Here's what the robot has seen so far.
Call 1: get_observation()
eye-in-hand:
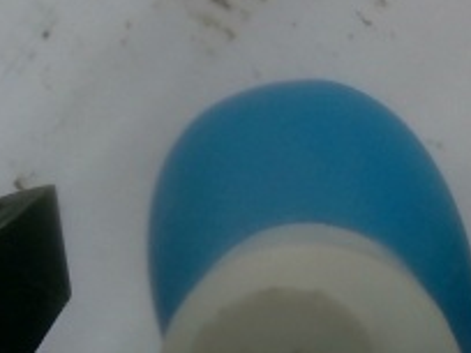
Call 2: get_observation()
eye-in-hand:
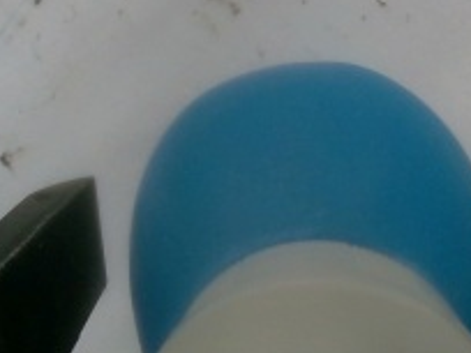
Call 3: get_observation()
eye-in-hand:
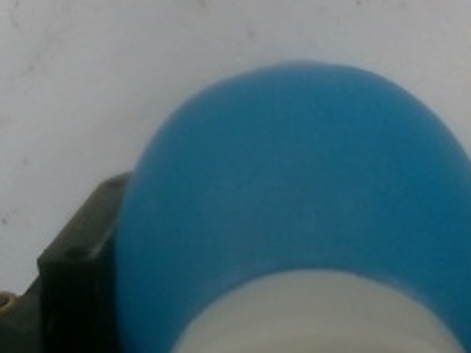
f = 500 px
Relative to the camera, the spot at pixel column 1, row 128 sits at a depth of 0.231 meters.
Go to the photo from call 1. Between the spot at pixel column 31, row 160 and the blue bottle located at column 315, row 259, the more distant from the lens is the spot at pixel column 31, row 160.
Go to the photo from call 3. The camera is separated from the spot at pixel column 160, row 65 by 0.217 meters.
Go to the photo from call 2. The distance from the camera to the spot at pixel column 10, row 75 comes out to 0.235 meters.
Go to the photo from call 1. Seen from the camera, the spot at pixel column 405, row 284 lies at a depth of 0.051 meters.
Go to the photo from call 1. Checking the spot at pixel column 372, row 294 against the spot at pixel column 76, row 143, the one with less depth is the spot at pixel column 372, row 294.
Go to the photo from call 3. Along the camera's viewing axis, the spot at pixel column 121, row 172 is 0.229 meters out.
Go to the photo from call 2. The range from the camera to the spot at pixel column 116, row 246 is 0.241 meters.
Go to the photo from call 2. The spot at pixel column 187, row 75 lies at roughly 0.223 meters from the camera.
